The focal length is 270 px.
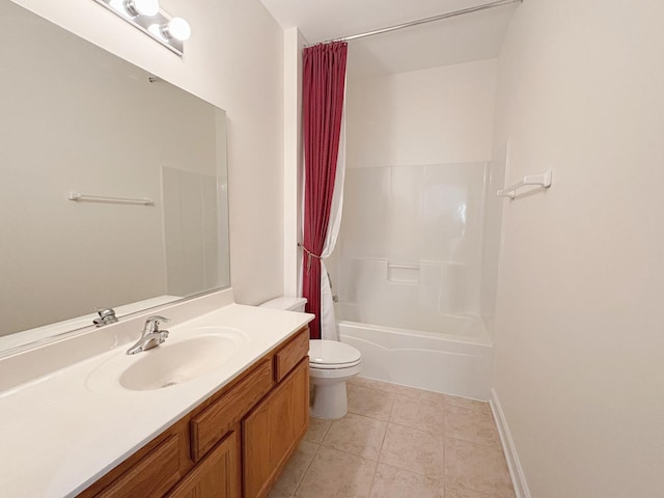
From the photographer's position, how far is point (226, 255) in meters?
1.49

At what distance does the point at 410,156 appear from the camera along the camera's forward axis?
2.67 metres

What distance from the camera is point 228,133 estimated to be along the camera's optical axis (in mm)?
1487

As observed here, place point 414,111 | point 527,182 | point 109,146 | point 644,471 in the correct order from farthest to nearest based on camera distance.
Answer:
point 414,111 > point 527,182 > point 109,146 > point 644,471

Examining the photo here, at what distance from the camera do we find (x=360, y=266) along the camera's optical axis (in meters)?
2.95

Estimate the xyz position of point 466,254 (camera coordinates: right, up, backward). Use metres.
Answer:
(1.25, -0.05, -2.54)

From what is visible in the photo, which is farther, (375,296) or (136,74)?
(375,296)

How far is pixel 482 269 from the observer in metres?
2.45

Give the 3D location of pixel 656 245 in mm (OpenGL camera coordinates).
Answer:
(673, 8, -569)

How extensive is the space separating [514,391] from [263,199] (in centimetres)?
181

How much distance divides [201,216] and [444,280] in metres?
2.19

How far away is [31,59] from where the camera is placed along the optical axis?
2.51 ft

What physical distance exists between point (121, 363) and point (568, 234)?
5.06 ft

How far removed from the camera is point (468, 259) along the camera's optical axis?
100 inches

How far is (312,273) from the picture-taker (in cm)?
208

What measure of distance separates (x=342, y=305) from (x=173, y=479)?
235 cm

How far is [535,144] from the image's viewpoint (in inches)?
50.4

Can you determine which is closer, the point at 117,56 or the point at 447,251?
the point at 117,56

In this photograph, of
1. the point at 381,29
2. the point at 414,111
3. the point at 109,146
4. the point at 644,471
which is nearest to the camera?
the point at 644,471

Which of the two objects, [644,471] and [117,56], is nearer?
[644,471]

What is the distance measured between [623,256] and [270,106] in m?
1.88

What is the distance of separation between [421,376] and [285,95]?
7.55ft

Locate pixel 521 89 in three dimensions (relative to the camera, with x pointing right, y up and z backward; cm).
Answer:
(108, 91, -157)
